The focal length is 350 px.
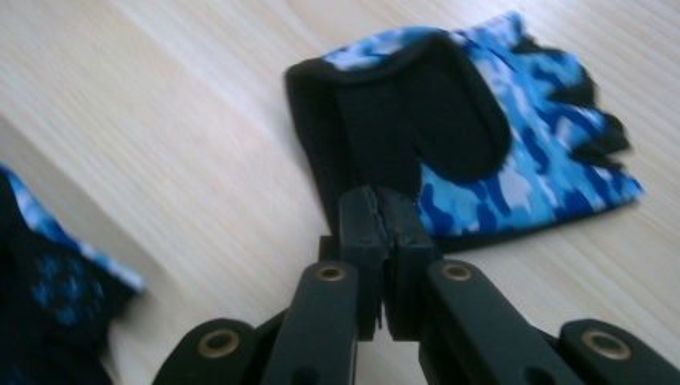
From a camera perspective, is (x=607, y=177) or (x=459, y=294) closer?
(x=459, y=294)

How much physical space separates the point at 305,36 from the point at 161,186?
8.4 cm

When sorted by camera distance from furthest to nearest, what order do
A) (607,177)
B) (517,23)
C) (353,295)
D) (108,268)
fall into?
(517,23), (607,177), (108,268), (353,295)

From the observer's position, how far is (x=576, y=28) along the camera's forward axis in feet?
0.541

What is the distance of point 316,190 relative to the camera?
11.2cm

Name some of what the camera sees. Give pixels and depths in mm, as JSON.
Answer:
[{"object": "blue camouflage fingerless glove", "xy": [514, 161], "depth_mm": 114}]

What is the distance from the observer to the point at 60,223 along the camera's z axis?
111 millimetres

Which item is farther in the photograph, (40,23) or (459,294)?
(40,23)

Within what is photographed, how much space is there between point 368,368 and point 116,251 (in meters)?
0.088

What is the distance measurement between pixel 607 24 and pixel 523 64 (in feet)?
0.234

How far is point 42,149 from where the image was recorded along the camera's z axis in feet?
0.389

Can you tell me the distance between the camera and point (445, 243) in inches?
4.22

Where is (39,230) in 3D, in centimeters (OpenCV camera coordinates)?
(-9.4, 1.2, 10.9)

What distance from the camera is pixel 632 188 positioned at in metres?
0.138

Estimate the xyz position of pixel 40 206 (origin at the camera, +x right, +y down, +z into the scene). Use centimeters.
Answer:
(-9.7, 0.4, 11.2)

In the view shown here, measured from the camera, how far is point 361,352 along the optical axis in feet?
0.359

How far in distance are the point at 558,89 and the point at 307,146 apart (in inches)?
4.00

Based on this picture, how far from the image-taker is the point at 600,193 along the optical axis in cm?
13.0
